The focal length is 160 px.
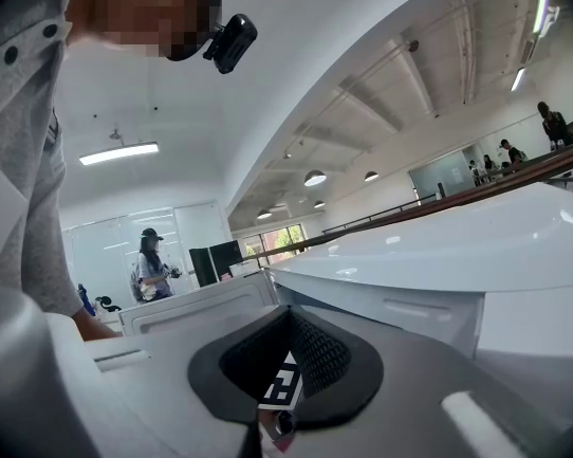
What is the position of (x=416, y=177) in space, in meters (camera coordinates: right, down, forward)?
(4.507, -1.784, 4.468)

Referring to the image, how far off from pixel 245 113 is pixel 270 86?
65.8cm

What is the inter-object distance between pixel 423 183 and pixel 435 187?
42.4 centimetres

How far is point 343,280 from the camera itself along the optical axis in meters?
0.125

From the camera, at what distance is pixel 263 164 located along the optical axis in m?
2.062

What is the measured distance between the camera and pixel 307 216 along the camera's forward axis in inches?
251.67

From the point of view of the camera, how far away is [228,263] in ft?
5.899

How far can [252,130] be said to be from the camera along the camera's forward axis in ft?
6.065

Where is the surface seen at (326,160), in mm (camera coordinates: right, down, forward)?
(1435, -2492, 5392)

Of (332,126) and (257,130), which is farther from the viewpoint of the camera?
(332,126)

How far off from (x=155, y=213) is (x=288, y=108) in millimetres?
3049

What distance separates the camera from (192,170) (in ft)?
10.282

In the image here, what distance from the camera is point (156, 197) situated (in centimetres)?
268.7

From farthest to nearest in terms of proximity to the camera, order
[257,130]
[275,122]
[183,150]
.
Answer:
[183,150], [257,130], [275,122]

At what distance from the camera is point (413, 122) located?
3687 millimetres

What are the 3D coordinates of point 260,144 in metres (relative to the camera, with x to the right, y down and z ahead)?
(-0.315, -1.016, 1.764)

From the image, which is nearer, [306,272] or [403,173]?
[306,272]

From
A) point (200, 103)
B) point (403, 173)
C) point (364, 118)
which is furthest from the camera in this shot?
point (403, 173)

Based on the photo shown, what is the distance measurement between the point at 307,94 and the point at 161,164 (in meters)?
3.318

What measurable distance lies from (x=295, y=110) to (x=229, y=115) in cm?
174.8

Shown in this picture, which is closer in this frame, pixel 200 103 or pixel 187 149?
pixel 200 103

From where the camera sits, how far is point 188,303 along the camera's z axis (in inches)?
11.04

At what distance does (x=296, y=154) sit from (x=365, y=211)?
3.388 meters
